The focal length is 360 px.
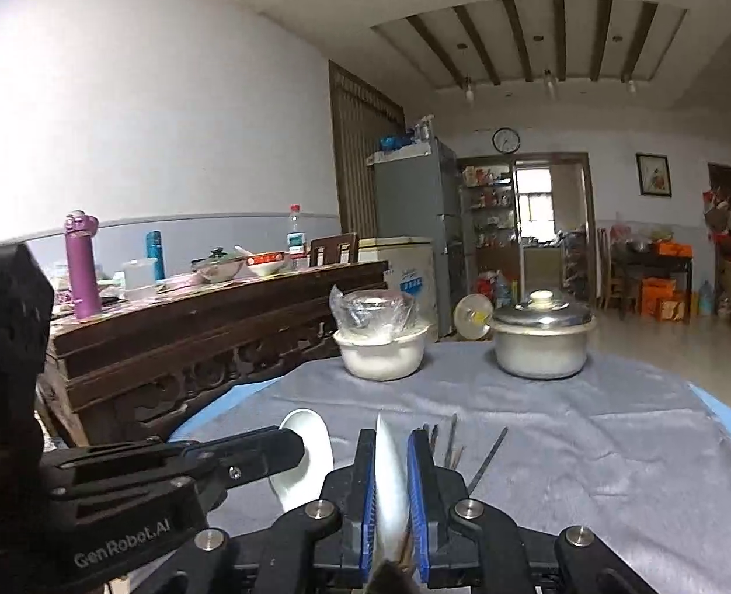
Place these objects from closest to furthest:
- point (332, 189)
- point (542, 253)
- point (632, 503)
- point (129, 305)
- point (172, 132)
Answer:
point (632, 503)
point (129, 305)
point (172, 132)
point (332, 189)
point (542, 253)

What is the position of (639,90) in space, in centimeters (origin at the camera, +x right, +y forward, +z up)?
(312.0, 280.1, 263.0)

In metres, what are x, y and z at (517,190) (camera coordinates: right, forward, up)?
(1.956, 4.306, 1.456)

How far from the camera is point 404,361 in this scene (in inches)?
25.43

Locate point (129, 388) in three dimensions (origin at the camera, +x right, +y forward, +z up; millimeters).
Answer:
(-370, 457, -127)

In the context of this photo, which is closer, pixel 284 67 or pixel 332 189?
pixel 284 67

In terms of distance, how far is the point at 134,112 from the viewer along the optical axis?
1.267 m

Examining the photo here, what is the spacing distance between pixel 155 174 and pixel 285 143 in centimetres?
103.3

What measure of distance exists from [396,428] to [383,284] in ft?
2.539

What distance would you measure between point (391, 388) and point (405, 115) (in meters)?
4.351

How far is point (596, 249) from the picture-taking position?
12.617 ft

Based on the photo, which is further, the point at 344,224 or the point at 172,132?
the point at 344,224

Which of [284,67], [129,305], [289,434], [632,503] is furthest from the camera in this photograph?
[284,67]

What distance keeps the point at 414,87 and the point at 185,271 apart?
3.336 meters

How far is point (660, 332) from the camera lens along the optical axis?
2.572 m

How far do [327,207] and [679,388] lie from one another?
2546mm

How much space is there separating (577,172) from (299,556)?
5096 millimetres

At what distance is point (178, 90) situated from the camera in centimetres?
146.9

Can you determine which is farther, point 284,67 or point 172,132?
point 284,67

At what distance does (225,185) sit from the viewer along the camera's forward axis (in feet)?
5.975

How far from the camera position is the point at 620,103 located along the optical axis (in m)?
3.247

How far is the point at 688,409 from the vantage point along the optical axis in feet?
1.113

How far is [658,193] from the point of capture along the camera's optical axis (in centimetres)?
330.4
